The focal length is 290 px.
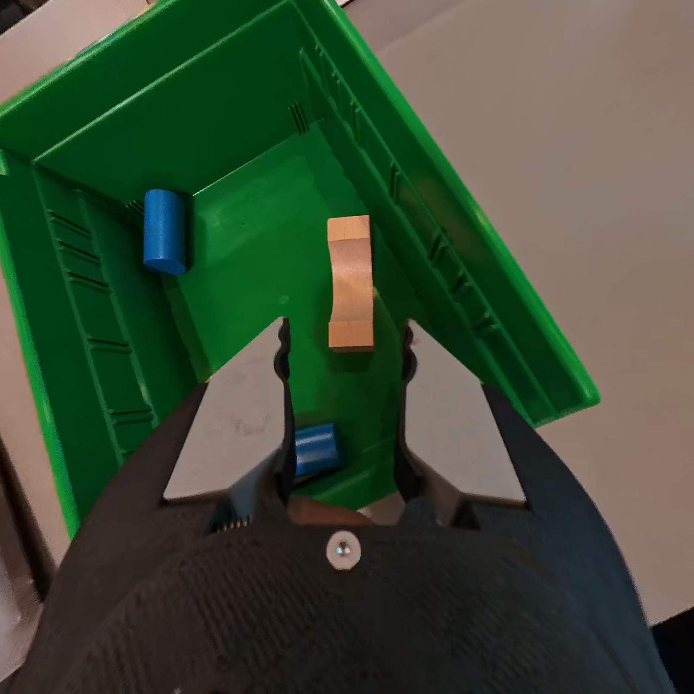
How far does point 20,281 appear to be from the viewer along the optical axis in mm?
152

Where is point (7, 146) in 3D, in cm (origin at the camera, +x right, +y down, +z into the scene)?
(-21.2, -12.5, 18.2)

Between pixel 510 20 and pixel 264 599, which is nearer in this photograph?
pixel 264 599

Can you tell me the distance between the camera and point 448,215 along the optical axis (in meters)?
0.13

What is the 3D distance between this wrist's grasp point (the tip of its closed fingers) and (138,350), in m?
0.15

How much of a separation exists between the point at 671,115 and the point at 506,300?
0.777 feet

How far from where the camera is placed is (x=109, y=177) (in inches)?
8.67

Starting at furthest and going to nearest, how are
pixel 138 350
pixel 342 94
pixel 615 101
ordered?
pixel 615 101 > pixel 138 350 > pixel 342 94

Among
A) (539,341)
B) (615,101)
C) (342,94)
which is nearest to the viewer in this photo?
(539,341)

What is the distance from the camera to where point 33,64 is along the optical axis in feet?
1.06

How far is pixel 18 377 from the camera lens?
0.870 feet

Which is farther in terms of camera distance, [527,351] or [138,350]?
[138,350]

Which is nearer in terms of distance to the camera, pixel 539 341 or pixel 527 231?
pixel 539 341

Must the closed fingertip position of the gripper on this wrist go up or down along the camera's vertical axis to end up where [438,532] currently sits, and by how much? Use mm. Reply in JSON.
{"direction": "down", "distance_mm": 48}

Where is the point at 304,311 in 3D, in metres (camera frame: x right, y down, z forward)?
(-0.033, -0.028, 0.229)

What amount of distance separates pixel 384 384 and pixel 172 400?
148 millimetres

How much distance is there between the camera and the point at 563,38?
0.23m

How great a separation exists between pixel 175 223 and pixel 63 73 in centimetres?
9.2

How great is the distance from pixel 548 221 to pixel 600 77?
12.1 cm

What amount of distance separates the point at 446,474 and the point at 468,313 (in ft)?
0.36

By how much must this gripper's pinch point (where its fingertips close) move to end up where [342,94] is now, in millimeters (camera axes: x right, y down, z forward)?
(-2, -136, 20)

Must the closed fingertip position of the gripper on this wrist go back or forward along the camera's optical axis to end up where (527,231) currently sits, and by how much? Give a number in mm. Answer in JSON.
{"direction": "forward", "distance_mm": 60}

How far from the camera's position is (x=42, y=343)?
0.483 feet

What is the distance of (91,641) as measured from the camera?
0.133ft

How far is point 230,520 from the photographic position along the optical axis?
0.06m

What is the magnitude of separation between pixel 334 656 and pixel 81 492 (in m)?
0.15

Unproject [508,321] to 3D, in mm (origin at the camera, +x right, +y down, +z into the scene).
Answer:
(70, -11, 126)
